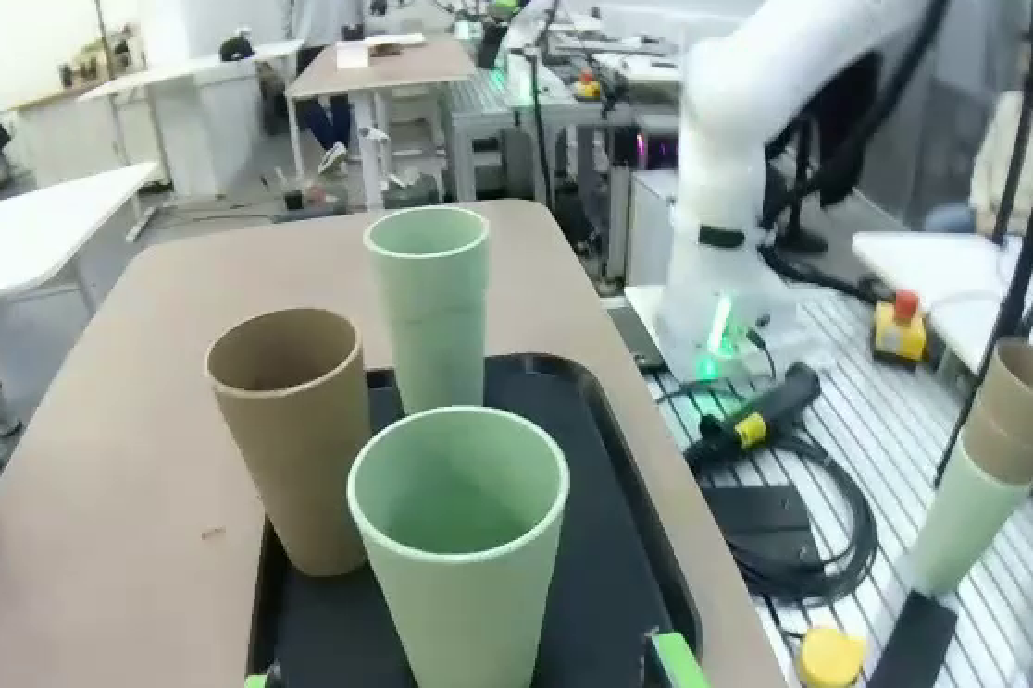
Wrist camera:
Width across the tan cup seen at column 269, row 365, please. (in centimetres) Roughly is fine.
About 7 cm.
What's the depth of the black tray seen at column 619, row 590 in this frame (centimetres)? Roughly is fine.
40 cm or so.
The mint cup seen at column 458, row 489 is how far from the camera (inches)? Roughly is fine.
Approximately 13 in.
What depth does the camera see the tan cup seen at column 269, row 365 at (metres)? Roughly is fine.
The depth is 0.38 m.
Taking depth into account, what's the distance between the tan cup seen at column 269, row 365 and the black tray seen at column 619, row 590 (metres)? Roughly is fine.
It's about 0.25 m.
